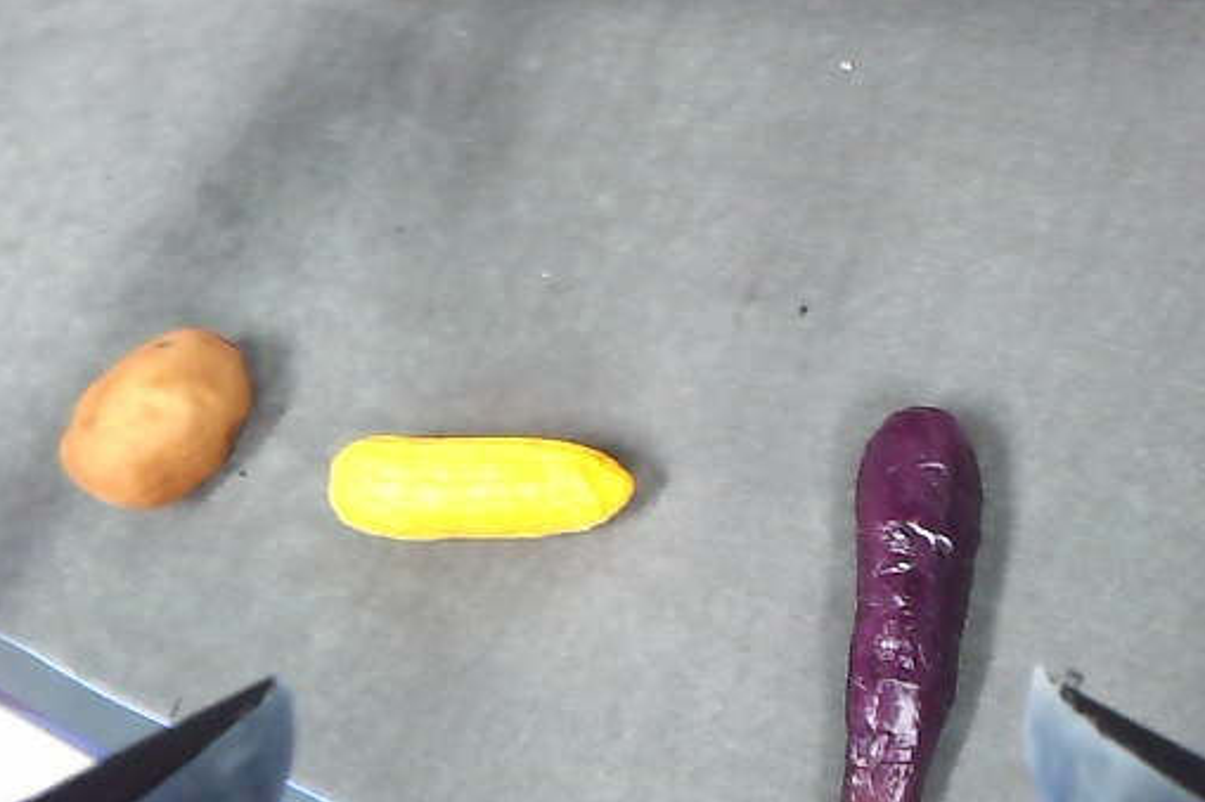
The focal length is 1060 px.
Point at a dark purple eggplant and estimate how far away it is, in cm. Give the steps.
Pixel: (907, 623)
Edges: (849, 655), (958, 661)
Span in pixels = √((958 - 849)² + (661 - 655)²) = 109 px
Physical span ≈ 3.6 cm
Distance = focal length · physical span / span in pixels = 1060 · 3.6 / 109 = 35.0 cm
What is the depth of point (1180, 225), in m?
0.39
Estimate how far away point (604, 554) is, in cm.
43.3
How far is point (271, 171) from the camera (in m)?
0.57
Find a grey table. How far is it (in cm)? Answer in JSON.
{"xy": [680, 216], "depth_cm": 46.9}
